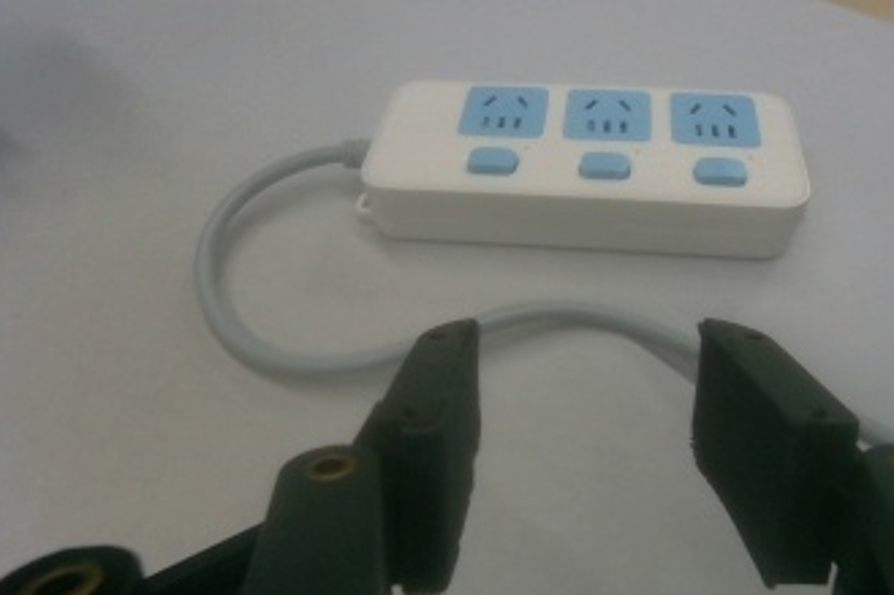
(1) Give an estimate of the overall length of the power strip. Tell me briefly.
Solution: 0.164 m, roughly.
